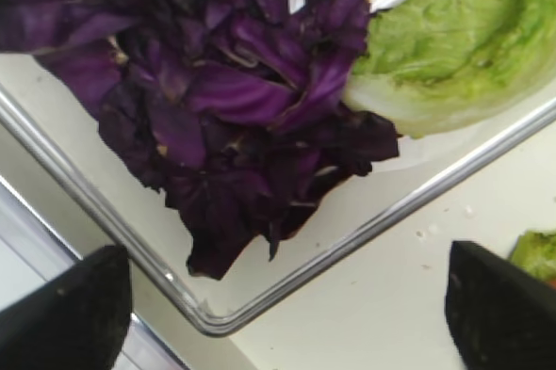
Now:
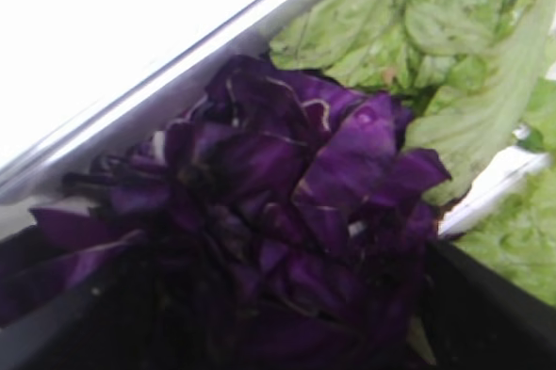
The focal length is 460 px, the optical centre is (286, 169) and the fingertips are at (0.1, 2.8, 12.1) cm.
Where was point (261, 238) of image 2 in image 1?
out of view
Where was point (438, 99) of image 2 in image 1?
out of view
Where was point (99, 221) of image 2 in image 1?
out of view
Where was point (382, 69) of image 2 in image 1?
out of view
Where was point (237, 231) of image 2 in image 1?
out of view
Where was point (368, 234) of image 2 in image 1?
[307, 9]
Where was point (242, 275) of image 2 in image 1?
[189, 26]
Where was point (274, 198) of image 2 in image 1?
out of view
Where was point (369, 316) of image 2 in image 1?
[305, 74]
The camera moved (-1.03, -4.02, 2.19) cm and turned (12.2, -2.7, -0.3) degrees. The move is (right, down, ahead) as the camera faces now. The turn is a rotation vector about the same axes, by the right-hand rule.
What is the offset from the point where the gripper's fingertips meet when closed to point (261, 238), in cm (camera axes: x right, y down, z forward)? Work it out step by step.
Same point in image 1: out of view, so can't triangulate
Depth ≈ 12.8 cm
Right of the camera = (x - centre x) × depth / focal length = (261 - 286) × 12.8 / 460 = -0.7 cm
Down from the camera = (y - centre y) × depth / focal length = (238 - 169) × 12.8 / 460 = 1.9 cm
Offset = (right, down, depth) - fingertips = (-0.7, 1.9, 12.8) - (0.1, 2.8, 12.1) = (-0.8, -0.9, 0.7) cm
Would the fingertips close on that exact spot? maybe
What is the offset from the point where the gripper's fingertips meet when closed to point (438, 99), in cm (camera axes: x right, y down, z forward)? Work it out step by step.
Same point in image 1: out of view, so can't triangulate
Depth ≈ 12.9 cm
Right of the camera = (x - centre x) × depth / focal length = (438 - 286) × 12.9 / 460 = 4.3 cm
Down from the camera = (y - centre y) × depth / focal length = (99 - 169) × 12.9 / 460 = -2.0 cm
Offset = (right, down, depth) - fingertips = (4.3, -2.0, 12.9) - (0.1, 2.8, 12.1) = (4.2, -4.8, 0.8) cm
Would the fingertips close on that exact spot? no
